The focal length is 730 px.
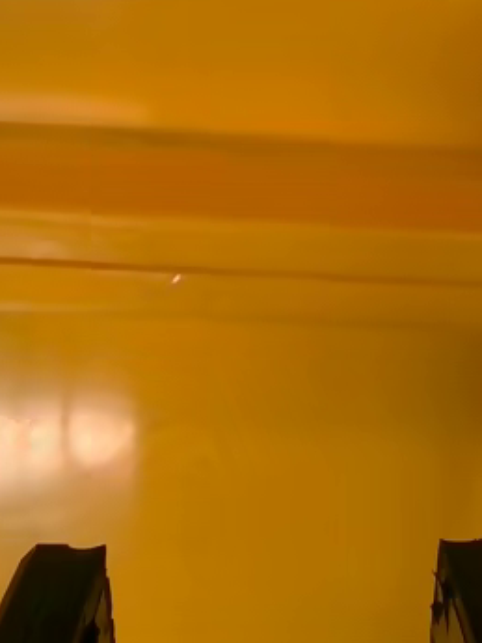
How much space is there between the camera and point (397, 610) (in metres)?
0.355

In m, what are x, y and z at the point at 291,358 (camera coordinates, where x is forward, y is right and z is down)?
(0.289, 0.020, 0.014)

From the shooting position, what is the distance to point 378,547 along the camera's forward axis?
33.6 centimetres

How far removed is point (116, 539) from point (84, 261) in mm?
173

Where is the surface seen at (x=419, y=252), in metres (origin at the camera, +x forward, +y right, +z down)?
(0.196, 0.049, -0.019)

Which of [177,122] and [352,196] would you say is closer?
[352,196]

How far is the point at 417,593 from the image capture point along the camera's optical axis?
350 millimetres

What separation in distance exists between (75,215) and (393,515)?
20.6 cm

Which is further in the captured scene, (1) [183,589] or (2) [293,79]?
(1) [183,589]

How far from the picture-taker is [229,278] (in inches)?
7.89

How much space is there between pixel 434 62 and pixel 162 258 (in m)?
0.115

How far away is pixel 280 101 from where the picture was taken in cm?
23.9

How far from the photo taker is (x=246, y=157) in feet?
0.787

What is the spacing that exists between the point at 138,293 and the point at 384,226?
6.9 centimetres

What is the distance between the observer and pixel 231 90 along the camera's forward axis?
0.780ft

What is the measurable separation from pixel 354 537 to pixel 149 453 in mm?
99

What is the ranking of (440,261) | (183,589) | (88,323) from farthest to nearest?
(183,589) > (88,323) > (440,261)

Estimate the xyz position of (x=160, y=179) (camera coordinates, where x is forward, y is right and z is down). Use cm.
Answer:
(21.8, -2.4, -4.3)

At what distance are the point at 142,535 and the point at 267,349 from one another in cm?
10.6

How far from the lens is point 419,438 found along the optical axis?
1.010 feet

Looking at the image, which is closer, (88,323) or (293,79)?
(293,79)

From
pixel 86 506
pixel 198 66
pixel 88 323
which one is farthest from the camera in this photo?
pixel 86 506

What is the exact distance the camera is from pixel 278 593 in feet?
1.147
